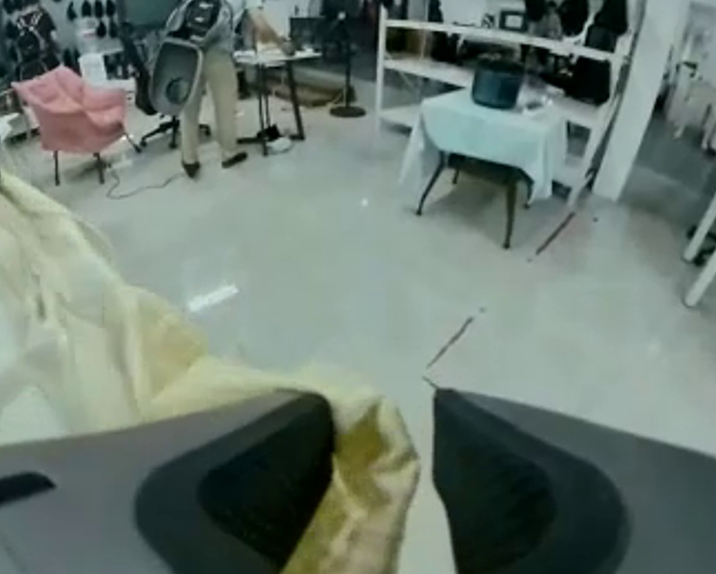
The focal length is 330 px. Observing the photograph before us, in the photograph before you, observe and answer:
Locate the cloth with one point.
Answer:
(9, 300)

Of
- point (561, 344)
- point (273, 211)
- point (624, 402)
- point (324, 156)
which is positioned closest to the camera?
point (624, 402)

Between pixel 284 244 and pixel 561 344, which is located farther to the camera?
pixel 284 244

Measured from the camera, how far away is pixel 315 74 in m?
4.340

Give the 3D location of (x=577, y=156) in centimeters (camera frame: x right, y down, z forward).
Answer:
(165.3, -94.3, 205.9)

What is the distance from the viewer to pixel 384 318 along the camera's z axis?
52.12 inches

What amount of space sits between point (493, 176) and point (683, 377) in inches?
50.31

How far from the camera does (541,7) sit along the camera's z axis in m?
1.374

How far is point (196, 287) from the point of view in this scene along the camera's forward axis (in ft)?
4.749

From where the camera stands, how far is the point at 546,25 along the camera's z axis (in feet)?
5.014

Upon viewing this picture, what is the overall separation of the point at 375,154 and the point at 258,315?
174.4cm

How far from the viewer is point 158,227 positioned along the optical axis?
1.778 metres

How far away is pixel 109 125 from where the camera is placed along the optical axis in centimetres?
215.8

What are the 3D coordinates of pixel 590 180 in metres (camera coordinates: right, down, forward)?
(1.830, -0.786, 2.158)

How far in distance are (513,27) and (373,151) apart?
142.2cm

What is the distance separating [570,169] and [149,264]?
2.628 metres

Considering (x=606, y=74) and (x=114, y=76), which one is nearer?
(x=606, y=74)

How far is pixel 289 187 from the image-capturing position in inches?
82.28
